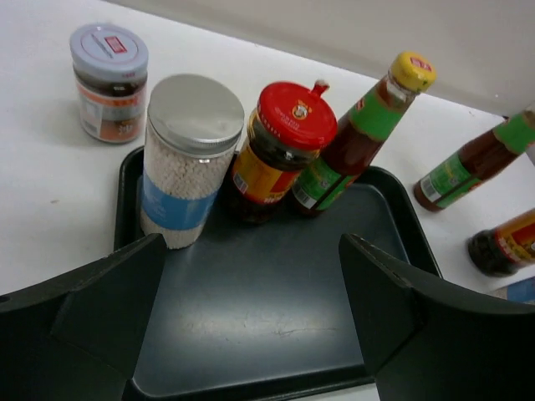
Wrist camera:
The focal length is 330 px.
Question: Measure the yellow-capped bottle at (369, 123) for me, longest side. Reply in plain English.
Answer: I'd guess 184 mm.

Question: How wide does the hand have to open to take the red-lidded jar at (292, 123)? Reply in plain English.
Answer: Best guess: 55 mm.

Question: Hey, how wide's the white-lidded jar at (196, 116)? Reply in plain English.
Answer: It's about 57 mm across.

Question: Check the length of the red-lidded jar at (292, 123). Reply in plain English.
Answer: 137 mm, roughly.

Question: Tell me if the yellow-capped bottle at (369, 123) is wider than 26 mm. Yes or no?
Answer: yes

